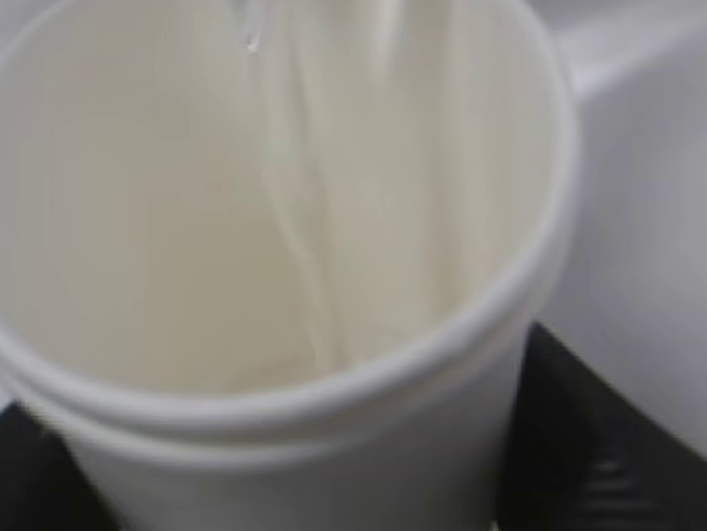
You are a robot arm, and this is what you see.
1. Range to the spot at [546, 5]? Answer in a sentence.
From the viewpoint of this photo, the spot at [546, 5] is 25.7 centimetres away.
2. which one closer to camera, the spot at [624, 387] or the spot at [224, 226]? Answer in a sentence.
Out of the spot at [624, 387] and the spot at [224, 226], closest to the camera is the spot at [224, 226].
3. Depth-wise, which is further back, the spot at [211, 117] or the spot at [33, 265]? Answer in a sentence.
Looking at the spot at [211, 117] and the spot at [33, 265], the one further back is the spot at [211, 117].
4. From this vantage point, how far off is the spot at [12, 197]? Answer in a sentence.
Measured from the camera, the spot at [12, 197] is 9.6 centimetres away.
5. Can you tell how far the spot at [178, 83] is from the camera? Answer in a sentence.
From the viewpoint of this photo, the spot at [178, 83] is 11.7 centimetres away.
